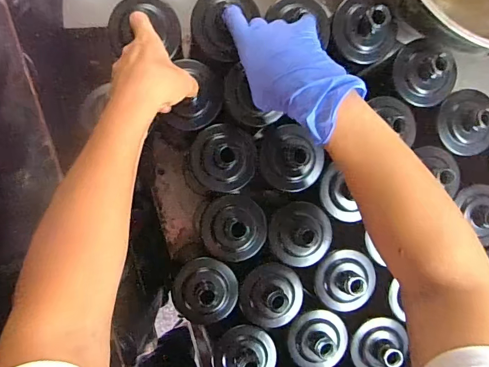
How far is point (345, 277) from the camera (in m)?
0.446
